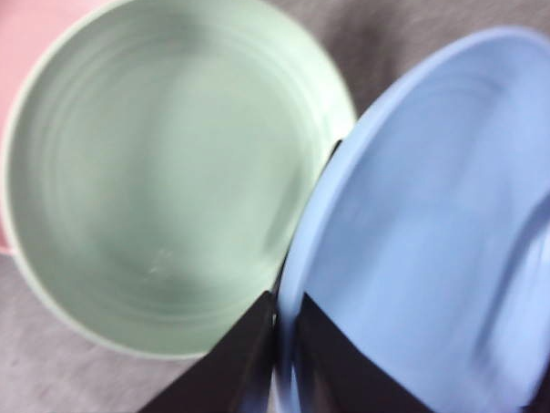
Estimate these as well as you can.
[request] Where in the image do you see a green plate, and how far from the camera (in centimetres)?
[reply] (x=170, y=166), 23.5 cm
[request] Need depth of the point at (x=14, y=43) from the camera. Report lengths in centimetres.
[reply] It's 27.6 cm away.
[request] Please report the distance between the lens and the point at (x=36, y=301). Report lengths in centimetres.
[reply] Looks like 37.4 cm.
